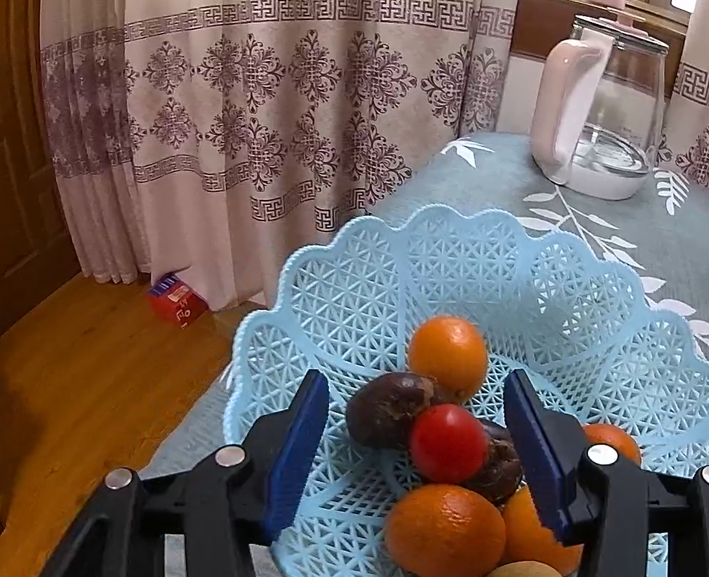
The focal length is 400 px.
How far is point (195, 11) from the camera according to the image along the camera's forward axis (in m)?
0.660

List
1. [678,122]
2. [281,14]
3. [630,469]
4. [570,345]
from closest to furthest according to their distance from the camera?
[630,469] → [570,345] → [678,122] → [281,14]

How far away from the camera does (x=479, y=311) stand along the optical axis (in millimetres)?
214

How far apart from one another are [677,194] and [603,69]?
0.710ft

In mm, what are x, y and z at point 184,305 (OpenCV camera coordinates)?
(-546, 56, 1197)

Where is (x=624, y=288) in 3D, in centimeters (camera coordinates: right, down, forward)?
(14.8, 0.1, 18.5)

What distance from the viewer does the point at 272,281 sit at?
916 mm

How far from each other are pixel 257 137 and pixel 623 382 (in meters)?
0.706

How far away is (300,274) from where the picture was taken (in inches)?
6.63

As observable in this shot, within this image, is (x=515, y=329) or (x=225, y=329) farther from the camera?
(x=225, y=329)

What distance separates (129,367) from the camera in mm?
1079

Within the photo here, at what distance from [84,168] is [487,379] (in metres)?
1.355

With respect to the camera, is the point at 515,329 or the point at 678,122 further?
the point at 678,122

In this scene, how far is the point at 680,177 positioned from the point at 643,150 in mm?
120

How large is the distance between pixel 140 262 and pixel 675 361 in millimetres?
1527

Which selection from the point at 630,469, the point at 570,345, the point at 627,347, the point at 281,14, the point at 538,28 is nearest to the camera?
the point at 630,469

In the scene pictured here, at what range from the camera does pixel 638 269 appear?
0.862 ft

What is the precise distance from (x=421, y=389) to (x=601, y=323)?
12.5cm

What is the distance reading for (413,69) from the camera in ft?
1.814

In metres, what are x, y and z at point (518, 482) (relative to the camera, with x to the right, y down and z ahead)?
(0.061, 0.076, 0.133)

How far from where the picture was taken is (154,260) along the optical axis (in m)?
1.177

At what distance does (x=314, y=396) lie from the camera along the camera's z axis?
0.110 metres

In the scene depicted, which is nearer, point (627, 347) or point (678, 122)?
point (627, 347)
